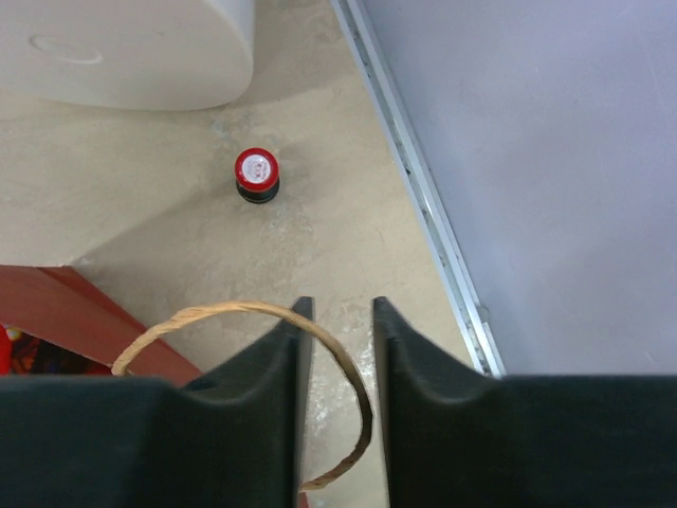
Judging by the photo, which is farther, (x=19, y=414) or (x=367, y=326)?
(x=367, y=326)

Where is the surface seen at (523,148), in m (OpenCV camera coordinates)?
(0.140, -0.088, 0.326)

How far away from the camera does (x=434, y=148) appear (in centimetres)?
44.0

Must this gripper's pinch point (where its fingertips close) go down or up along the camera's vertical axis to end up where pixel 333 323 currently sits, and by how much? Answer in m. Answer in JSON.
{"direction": "down", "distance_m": 0.048}

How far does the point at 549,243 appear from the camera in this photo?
1.127 feet

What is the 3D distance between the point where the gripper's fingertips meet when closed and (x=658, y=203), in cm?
21.7

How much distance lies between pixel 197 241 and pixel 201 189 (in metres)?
0.05

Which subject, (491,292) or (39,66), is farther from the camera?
(491,292)

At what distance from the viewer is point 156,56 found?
25.9 centimetres

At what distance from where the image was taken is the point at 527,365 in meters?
0.45

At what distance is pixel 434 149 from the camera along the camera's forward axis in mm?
440

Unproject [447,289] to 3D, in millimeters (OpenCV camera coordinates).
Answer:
(110, 32, 445)

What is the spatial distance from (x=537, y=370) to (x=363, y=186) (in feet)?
0.87

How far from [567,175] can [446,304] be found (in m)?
0.19

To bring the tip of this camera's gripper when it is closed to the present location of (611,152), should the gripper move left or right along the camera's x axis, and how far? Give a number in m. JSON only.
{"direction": "right", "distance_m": 0.169}

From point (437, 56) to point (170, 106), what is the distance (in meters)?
0.24

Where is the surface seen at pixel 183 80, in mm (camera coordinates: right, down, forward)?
(-118, -130, 299)

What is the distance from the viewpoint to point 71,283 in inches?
13.99

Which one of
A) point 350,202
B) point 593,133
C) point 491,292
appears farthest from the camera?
point 491,292

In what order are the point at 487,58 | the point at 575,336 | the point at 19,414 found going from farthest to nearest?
the point at 575,336, the point at 487,58, the point at 19,414

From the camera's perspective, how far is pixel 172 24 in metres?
0.22

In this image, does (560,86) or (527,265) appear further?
(527,265)

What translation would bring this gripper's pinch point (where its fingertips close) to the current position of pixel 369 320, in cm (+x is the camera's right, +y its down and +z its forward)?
(2.6, 4.6, 27.7)

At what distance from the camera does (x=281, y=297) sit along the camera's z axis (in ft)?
1.34

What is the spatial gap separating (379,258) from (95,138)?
29.0 centimetres

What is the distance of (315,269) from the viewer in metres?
0.41

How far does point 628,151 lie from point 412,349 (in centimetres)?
23.6
